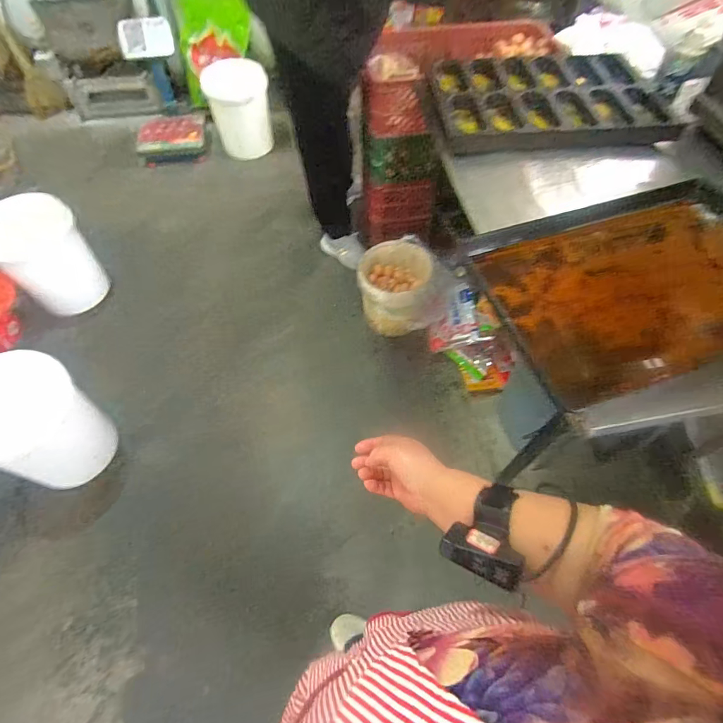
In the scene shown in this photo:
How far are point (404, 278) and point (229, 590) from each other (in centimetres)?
117.8

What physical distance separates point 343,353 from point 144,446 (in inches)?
29.47

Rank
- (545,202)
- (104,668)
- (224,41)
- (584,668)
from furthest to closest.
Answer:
(224,41)
(104,668)
(545,202)
(584,668)

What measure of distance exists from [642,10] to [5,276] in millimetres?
2930

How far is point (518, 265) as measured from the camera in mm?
825

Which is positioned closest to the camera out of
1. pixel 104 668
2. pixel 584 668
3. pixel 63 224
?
pixel 584 668

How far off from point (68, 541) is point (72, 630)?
0.242 metres

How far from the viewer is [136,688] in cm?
107.8

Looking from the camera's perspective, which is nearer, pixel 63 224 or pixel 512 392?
pixel 512 392

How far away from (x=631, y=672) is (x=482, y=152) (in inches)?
43.20

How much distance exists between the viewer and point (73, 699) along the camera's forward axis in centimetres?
106.4

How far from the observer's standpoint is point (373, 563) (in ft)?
4.023

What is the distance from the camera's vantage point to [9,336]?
1.590 m

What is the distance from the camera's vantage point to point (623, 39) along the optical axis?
1.419 metres

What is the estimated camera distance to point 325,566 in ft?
4.042

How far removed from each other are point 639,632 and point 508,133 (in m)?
1.113

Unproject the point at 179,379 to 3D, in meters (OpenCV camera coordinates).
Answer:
(-0.666, 0.069, 1.558)

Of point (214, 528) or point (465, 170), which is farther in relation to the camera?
point (214, 528)

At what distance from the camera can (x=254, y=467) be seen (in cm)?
135.3

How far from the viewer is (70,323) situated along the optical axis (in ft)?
5.633

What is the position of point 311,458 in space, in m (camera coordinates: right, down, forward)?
(-0.161, 0.317, 1.368)

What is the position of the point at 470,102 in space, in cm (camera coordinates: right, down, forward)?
(28.8, -67.7, 111.6)

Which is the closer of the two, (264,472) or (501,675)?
(501,675)
